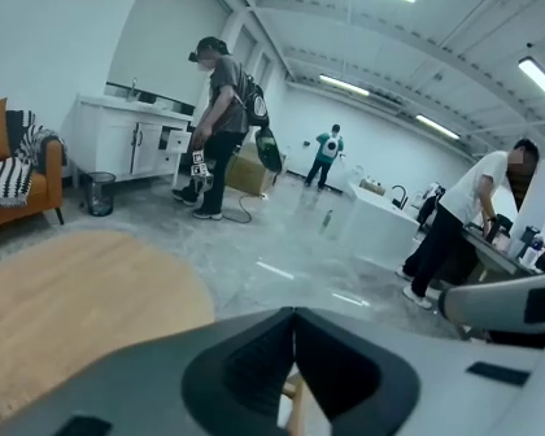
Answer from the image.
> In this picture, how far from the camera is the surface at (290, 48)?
roughly 3434 millimetres
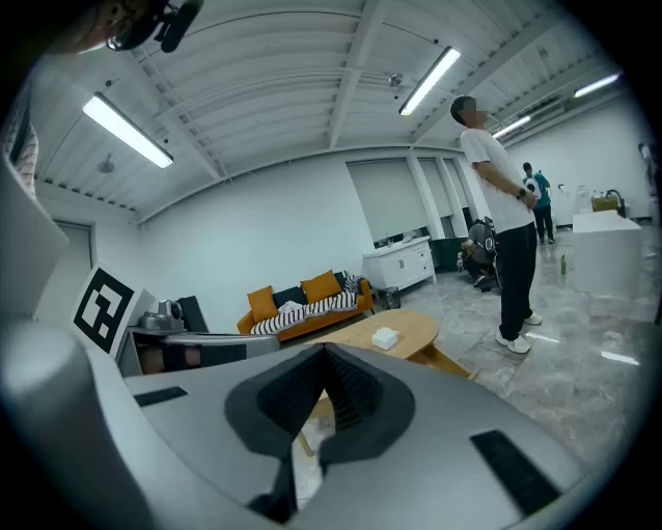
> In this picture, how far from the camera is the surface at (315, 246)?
roughly 2428 millimetres
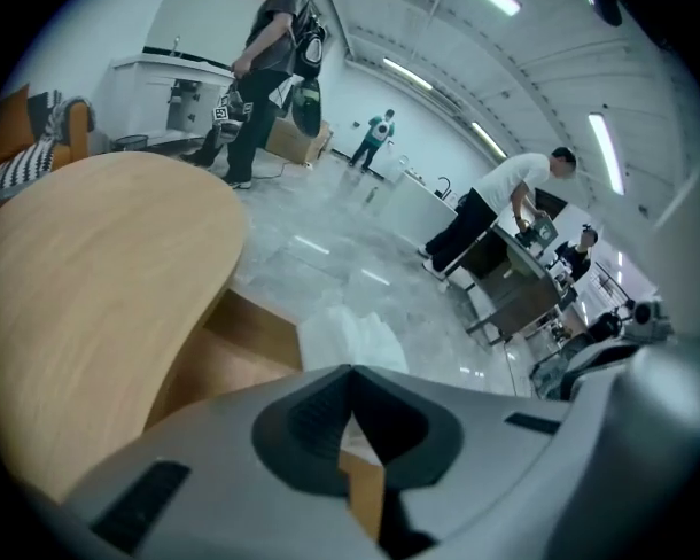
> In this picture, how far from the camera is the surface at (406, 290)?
roughly 1152 millimetres
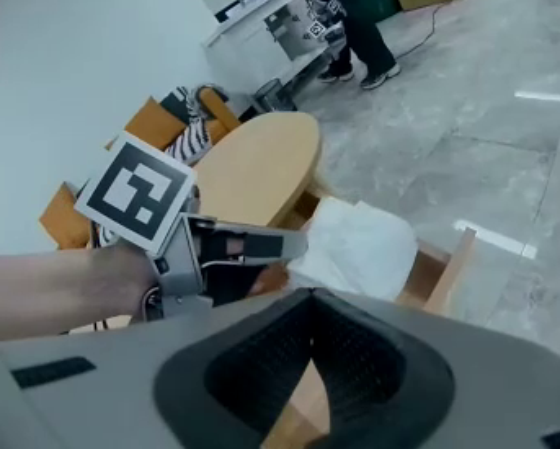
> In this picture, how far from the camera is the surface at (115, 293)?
roughly 179 millimetres
